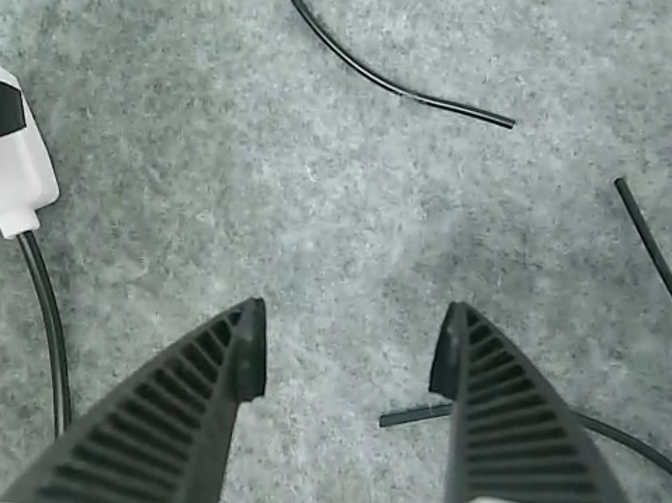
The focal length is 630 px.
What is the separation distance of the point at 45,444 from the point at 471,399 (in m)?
0.17

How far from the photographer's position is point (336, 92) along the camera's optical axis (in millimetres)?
224

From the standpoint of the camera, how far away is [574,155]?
223 millimetres

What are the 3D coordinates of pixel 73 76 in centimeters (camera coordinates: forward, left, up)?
(22.3, 9.4, 6.3)

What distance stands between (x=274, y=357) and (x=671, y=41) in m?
0.18

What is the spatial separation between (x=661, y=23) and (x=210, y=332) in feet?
0.67

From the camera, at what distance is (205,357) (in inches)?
4.44

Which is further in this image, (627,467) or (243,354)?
(627,467)

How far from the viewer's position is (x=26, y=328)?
21.6cm

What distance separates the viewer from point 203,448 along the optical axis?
3.73 inches

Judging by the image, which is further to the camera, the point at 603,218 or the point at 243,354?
the point at 603,218

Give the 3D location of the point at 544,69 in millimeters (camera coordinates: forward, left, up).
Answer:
(226, -75, 65)

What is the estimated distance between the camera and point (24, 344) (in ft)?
0.71

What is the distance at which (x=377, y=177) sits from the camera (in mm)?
222

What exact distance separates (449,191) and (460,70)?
0.146 ft

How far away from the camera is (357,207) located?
0.22 meters

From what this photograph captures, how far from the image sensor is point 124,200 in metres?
0.22

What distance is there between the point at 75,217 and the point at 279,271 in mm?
74

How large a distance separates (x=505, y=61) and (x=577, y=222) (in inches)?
2.47

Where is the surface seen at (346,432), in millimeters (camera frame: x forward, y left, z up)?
(214, -3, -60)

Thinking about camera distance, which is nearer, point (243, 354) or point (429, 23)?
point (243, 354)
